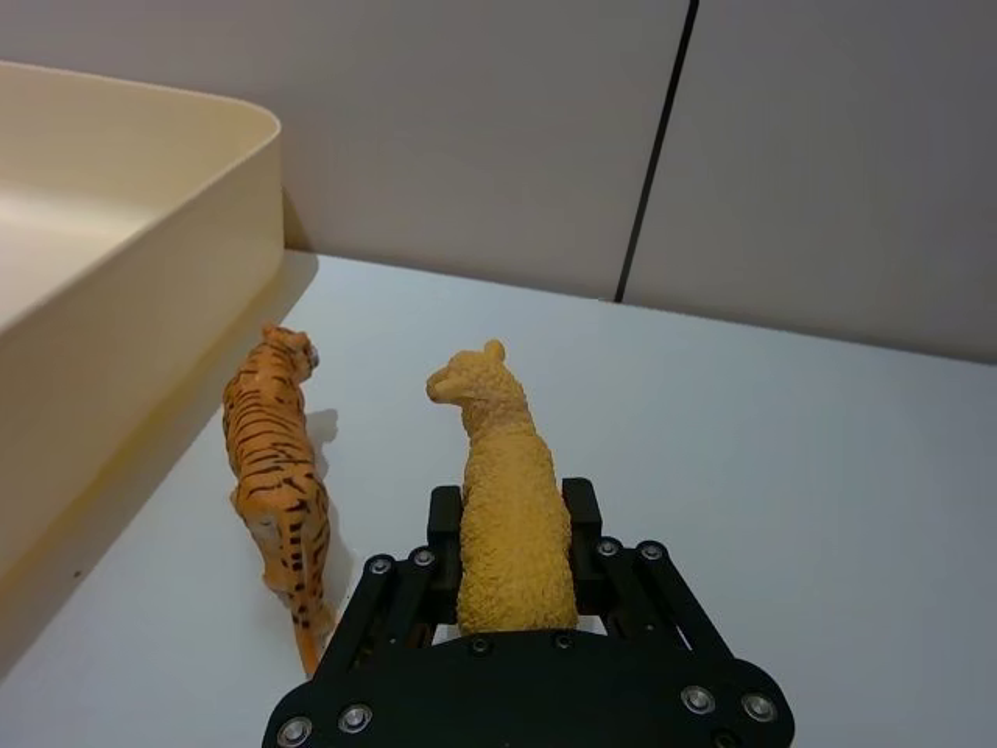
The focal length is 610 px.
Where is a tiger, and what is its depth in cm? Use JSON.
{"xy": [281, 466], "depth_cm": 16.9}
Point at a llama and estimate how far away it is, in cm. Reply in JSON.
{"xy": [505, 515], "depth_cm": 15.3}
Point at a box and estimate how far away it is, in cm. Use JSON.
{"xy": [140, 203], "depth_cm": 35.0}
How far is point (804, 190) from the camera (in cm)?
32.7
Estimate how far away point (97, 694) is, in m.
0.165
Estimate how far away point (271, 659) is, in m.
0.178
